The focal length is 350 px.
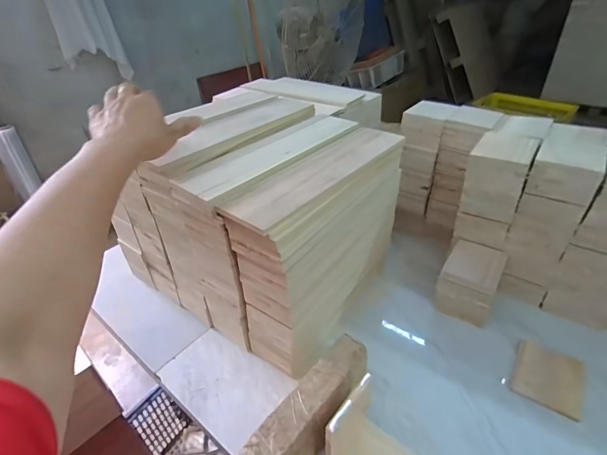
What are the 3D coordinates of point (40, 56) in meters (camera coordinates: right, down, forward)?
(-1.431, -0.931, 1.874)

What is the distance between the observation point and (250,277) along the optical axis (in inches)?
18.76

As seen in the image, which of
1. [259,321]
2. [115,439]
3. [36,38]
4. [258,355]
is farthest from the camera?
[36,38]

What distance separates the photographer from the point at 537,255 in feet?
2.013

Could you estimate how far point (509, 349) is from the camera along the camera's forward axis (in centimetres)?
58.5

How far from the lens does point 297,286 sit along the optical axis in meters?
0.447

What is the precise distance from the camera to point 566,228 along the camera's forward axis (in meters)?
0.562

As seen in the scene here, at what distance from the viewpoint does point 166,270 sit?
66.0 centimetres

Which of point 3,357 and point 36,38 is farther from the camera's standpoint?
point 36,38

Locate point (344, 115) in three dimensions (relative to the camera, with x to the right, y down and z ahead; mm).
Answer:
(92, -255, 782)

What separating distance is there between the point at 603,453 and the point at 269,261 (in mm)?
505

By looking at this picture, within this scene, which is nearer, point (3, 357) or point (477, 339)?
point (3, 357)

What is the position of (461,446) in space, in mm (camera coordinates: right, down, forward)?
(218, 303, 476)

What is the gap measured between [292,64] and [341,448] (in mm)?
1269

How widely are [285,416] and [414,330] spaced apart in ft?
1.037

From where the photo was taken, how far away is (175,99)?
260.6 cm

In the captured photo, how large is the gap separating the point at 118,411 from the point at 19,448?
2.489 ft

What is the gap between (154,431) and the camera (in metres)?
1.045

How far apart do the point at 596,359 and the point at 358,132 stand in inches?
20.97

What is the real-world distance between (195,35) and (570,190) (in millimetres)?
2645

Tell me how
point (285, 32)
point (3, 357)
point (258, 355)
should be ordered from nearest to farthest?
point (3, 357), point (258, 355), point (285, 32)

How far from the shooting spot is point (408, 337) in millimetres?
622

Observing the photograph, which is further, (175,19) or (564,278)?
(175,19)
